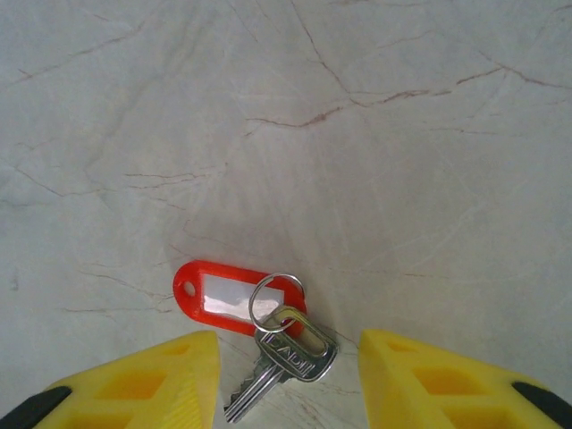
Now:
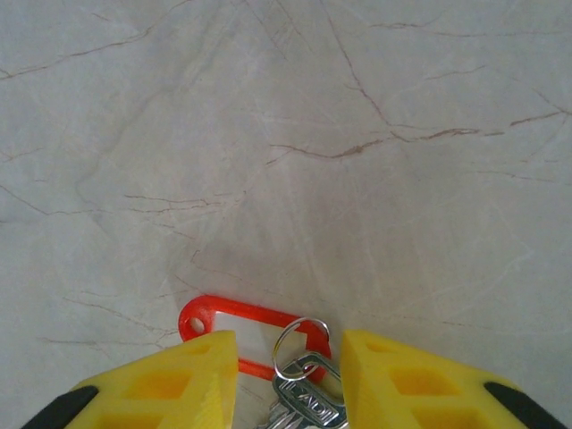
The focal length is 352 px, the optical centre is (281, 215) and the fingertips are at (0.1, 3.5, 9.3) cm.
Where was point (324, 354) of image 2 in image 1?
[300, 310]
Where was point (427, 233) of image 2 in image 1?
[387, 191]
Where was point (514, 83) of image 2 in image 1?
[458, 44]
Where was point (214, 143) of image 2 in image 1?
[199, 121]
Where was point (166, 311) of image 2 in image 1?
[163, 277]
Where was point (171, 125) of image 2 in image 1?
[162, 108]
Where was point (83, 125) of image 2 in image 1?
[89, 114]
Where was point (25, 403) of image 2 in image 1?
[47, 369]
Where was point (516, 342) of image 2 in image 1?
[473, 290]
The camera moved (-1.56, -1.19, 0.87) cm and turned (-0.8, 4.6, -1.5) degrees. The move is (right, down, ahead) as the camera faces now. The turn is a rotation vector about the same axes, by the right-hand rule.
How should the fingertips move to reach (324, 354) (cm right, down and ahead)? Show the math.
In image 1: (300, 310)
Lens distortion: small
Without the rotation = (300, 310) rotated by (0.8, -4.6, 1.5) degrees = (269, 305)
Parallax in x = 269 − 324 = -55 px
Pixels from centre = 269 − 281 = -12 px
Depth = (focal length × move right − pixels from centre × move ahead) ÷ parallax = (352 × (-1.56) − (-12) × 0.87) ÷ (-55) = (-549.12 − (-10.44)) ÷ (-55) = -538.68 ÷ (-55) = 9.8 cm
Right of the camera = (x − centre x) × depth ÷ focal length = (324 − 281) × 9.8 ÷ 352 = 1.2 cm
Down from the camera = (y − centre y) × depth ÷ focal length = (354 − 215) × 9.8 ÷ 352 = 3.9 cm
From the fingertips = (right, down, depth) − fingertips = (1.2, 3.9, 9.8) − (0.1, 3.5, 9.3) = (1.1, 0.4, 0.5) cm
Between the fingers? yes
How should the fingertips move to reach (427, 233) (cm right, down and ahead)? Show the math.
In image 1: (387, 191)
Lens distortion: small
Without the rotation = (387, 191) rotated by (0.8, -4.6, 1.5) degrees = (358, 189)
Parallax in x = 358 − 427 = -69 px
Pixels from centre = 358 − 281 = 77 px
Depth = (focal length × move right − pixels from centre × move ahead) ÷ parallax = (352 × (-1.56) − 77 × 0.87) ÷ (-69) = (-549.12 − 66.99) ÷ (-69) = -616.11 ÷ (-69) = 8.9 cm
Right of the camera = (x − centre x) × depth ÷ focal length = (427 − 281) × 8.9 ÷ 352 = 3.7 cm
Down from the camera = (y − centre y) × depth ÷ focal length = (233 − 215) × 8.9 ÷ 352 = 0.5 cm
From the fingertips = (right, down, depth) − fingertips = (3.7, 0.5, 8.9) − (0.1, 3.5, 9.3) = (3.6, -3.0, -0.4) cm
Between the fingers? no
